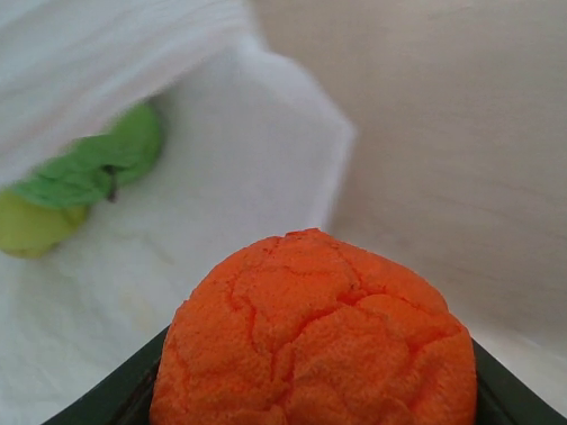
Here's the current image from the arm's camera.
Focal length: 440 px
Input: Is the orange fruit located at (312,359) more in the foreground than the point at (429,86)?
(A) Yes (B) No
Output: (A)
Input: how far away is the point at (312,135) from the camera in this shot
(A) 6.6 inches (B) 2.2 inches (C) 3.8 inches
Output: (A)
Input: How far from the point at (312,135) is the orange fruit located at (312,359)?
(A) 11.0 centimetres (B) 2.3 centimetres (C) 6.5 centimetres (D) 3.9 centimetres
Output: (A)
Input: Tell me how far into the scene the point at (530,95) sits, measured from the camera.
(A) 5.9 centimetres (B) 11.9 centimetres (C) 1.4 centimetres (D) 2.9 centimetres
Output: (B)
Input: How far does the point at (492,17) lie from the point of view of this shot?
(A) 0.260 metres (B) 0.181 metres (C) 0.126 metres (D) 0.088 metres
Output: (C)
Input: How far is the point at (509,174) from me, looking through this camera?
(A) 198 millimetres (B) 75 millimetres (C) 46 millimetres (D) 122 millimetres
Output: (D)
